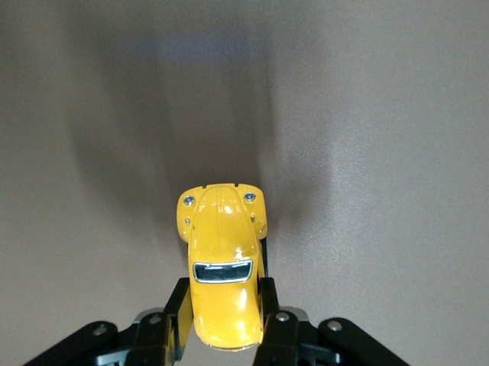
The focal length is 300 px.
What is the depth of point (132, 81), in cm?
15.7
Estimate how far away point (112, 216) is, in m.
0.179
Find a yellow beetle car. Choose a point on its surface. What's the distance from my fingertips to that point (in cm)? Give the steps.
Where the fingertips would meet: at (226, 291), depth ≈ 16.4 cm
Yellow beetle car: at (221, 217), depth ≈ 13.7 cm
Ahead = object depth − fingertip depth = 13.7 − 16.4 = -2.7 cm
Right of the fingertips ≈ -0.1 cm
Down from the fingertips ≈ -4.4 cm
Total distance = √(ahead² + right² + down²) = √((-2.7)² + (-0.1)² + (-4.4)²) = 5.2 cm
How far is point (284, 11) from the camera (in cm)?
14.3
